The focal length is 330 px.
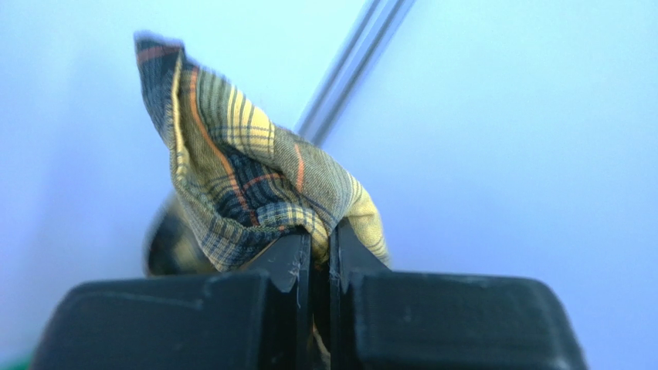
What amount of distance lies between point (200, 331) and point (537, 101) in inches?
21.47

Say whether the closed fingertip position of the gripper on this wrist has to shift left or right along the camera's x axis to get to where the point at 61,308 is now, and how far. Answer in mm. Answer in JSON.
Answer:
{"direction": "left", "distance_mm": 25}

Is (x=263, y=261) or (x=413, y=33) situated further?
(x=413, y=33)

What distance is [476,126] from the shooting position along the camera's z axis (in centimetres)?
50.1

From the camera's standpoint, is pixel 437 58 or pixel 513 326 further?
pixel 437 58

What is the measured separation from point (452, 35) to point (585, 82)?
185 millimetres

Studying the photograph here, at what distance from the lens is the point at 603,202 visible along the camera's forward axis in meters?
0.451

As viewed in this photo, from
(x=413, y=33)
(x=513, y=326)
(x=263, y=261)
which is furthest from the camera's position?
(x=413, y=33)

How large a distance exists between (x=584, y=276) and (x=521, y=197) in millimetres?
141

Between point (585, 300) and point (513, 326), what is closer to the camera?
point (513, 326)

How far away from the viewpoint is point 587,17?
0.423 metres

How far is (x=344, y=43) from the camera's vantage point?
53.6 cm

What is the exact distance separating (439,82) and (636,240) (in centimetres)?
34.4

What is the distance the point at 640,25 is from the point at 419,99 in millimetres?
271

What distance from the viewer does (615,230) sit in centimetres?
45.1

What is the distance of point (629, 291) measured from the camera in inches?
18.09

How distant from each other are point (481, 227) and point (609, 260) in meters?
0.168

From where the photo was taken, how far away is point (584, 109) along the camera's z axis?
44.0 cm

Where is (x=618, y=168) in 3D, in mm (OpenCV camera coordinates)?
(390, -19, 437)

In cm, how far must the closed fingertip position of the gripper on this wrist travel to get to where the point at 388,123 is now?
43.6

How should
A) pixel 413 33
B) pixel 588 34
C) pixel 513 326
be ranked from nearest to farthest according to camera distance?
pixel 513 326 → pixel 588 34 → pixel 413 33

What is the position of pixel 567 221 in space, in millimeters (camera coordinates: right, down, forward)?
(348, 56, 474)

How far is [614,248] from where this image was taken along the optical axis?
1.496 feet

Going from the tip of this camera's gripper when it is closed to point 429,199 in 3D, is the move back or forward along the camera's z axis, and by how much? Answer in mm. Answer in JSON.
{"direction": "forward", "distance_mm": 402}

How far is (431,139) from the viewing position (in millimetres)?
531

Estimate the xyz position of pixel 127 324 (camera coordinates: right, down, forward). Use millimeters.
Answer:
(-20, 14, 33)

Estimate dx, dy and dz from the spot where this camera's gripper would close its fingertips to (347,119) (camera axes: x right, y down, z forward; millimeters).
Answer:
(41, -128, 434)
